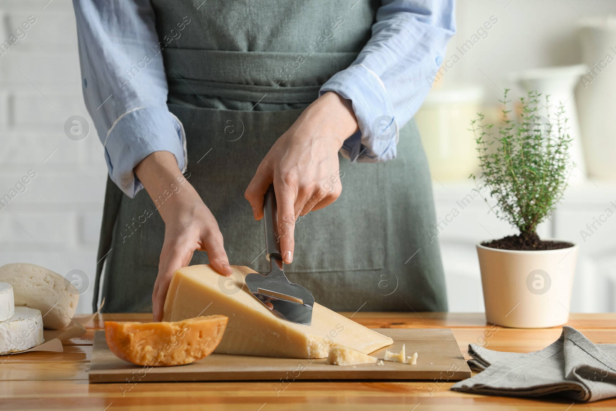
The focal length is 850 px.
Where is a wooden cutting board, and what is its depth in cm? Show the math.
Position in the image: (286, 368)
Opposite edges: (89, 371), (462, 356)
Size in pixels = √((462 − 89)² + (371 − 356)²) = 373 px
Physical size ≈ 39.5 cm
Distance from the camera = focal length × physical size / size in pixels = 850 × 39.5 / 373 = 90.0 cm
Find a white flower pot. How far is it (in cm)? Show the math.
Position in the image: (527, 286)
Opposite edges: (482, 283), (570, 288)
Size in pixels = √((570 − 482)² + (288 − 283)²) = 88 px
Physical size ≈ 11.3 cm
Distance from the camera = focal length × physical size / size in pixels = 850 × 11.3 / 88 = 109.1 cm
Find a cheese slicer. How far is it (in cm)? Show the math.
Position in the image: (276, 278)
Opposite edges: (267, 188), (289, 320)
Size in pixels = √((289 − 267)² + (320 − 188)²) = 134 px
Physical size ≈ 15.6 cm
Distance from the camera = focal length × physical size / size in pixels = 850 × 15.6 / 134 = 99.0 cm
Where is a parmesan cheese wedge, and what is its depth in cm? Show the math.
Position in the image: (260, 318)
Opposite edges: (168, 291), (388, 344)
Size in pixels = √((388 − 168)² + (344 − 291)²) = 226 px
Physical size ≈ 25.7 cm
Distance from the camera = focal length × physical size / size in pixels = 850 × 25.7 / 226 = 96.7 cm
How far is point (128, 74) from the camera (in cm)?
116.1
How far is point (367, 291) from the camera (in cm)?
125.1
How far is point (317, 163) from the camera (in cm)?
103.0
